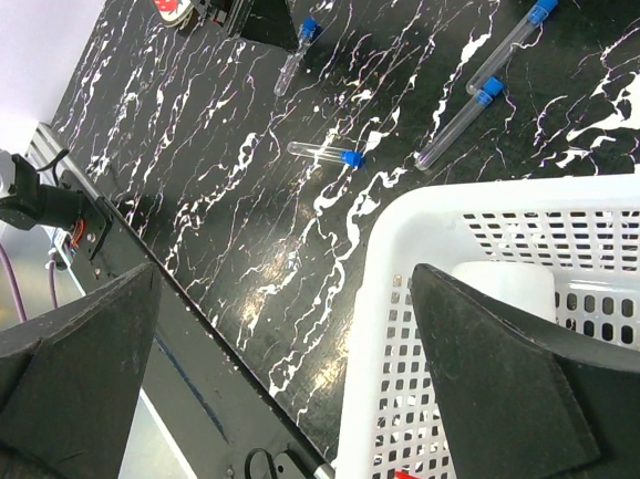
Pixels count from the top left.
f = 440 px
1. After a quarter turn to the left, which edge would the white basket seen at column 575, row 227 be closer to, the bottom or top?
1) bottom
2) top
2
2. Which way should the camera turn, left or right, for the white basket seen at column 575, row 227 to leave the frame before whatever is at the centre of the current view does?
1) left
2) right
1
